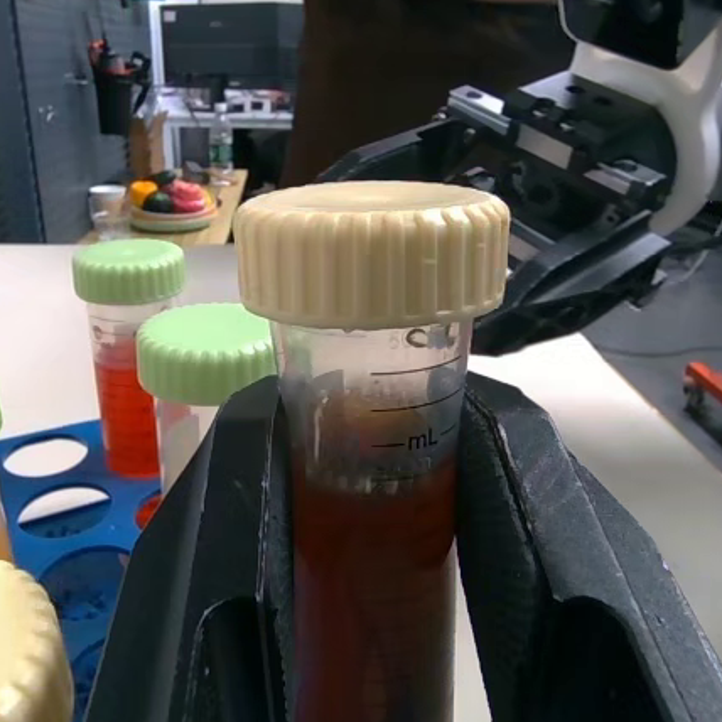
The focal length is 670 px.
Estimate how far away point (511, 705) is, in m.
0.06
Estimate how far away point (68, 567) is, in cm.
18.9
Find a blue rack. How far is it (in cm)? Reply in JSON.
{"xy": [75, 550], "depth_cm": 19.2}
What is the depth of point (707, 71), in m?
0.19
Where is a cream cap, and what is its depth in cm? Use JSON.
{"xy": [351, 255], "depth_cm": 6.8}
